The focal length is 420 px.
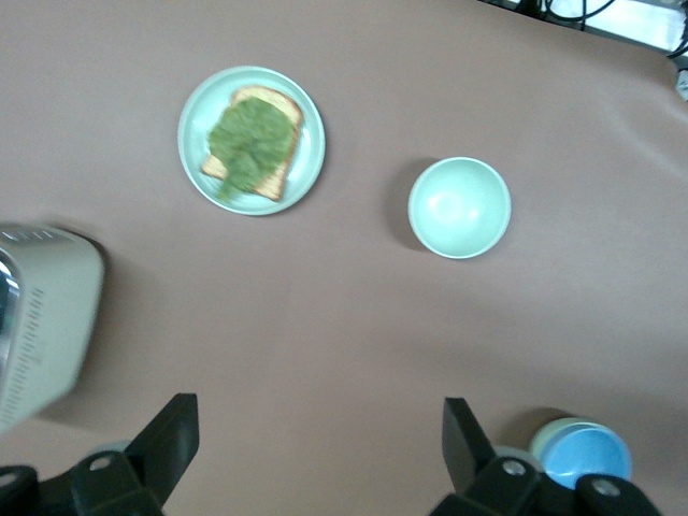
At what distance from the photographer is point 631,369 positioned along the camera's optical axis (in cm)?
64.0

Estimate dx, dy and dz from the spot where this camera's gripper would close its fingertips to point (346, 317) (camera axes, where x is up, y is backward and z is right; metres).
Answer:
(-0.020, -0.461, 0.009)

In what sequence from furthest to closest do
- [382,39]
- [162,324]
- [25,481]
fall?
[162,324] > [382,39] > [25,481]

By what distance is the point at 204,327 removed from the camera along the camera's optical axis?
2.050ft

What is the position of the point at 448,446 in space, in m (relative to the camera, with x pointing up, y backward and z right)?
(-0.063, -0.142, 0.035)

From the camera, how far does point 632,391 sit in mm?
644

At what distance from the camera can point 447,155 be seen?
23.78 inches

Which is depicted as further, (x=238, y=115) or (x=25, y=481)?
(x=238, y=115)

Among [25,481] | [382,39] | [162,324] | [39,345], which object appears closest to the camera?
[25,481]

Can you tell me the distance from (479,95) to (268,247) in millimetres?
378

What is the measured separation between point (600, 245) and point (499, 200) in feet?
0.618

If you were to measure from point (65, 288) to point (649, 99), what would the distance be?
0.840m

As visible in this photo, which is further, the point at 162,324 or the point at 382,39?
the point at 162,324

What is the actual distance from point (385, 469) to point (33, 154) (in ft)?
2.310

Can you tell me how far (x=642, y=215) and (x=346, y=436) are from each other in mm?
558

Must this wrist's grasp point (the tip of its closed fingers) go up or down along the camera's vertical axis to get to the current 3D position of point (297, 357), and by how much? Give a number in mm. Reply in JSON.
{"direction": "down", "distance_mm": 81}

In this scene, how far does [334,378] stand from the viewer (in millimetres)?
634

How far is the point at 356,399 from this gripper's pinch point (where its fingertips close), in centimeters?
49.6

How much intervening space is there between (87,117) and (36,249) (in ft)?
0.731

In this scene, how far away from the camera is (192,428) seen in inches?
5.82

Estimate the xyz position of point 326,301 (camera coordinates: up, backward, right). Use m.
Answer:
(-0.058, -0.623, -0.032)

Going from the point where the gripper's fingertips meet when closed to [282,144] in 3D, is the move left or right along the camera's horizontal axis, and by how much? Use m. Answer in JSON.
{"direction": "left", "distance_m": 0.079}

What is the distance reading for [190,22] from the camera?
58.1 centimetres

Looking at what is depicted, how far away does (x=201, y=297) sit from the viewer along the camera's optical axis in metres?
0.621

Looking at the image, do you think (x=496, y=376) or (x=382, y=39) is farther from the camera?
(x=496, y=376)

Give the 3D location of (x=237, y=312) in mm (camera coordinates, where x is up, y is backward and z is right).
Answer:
(-74, -623, -165)

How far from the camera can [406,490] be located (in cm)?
65.3
